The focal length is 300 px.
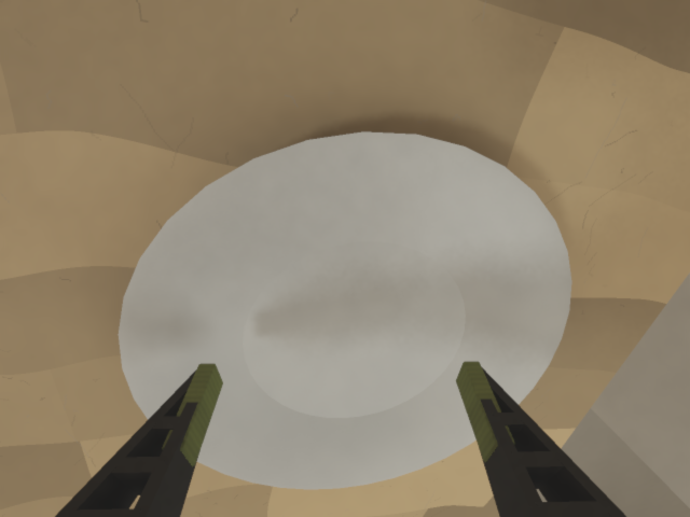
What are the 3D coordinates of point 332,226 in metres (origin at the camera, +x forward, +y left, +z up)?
(0.096, 0.004, 0.010)

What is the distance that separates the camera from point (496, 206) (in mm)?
95

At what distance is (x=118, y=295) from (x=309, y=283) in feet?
0.223

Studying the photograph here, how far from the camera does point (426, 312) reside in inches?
4.87

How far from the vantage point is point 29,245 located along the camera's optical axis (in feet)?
0.306

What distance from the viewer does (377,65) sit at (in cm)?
8.5

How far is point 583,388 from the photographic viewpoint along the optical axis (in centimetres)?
17.2

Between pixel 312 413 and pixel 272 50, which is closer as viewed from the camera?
pixel 272 50

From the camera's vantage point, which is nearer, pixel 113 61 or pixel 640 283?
pixel 113 61

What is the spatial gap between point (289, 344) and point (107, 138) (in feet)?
0.296

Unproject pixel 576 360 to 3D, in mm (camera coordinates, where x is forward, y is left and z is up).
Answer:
(159, -124, -55)

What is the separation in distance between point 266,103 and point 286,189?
0.026 metres

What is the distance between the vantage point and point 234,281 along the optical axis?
0.325 feet

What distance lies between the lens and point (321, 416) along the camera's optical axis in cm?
14.3

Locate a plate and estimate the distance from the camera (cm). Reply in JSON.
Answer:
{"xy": [346, 305], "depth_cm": 11.6}

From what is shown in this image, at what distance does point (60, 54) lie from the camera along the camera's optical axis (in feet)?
0.244

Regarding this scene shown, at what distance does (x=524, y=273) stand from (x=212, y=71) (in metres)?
0.121

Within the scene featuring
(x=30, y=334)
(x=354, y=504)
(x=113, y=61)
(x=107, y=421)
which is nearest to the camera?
(x=113, y=61)
